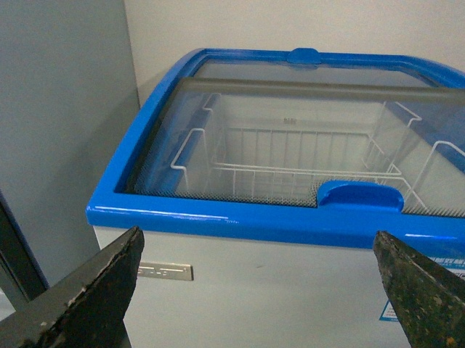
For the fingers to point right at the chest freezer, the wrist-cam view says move down.
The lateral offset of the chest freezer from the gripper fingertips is 2.0 cm right.
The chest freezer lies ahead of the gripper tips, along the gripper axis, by 12.0 cm.
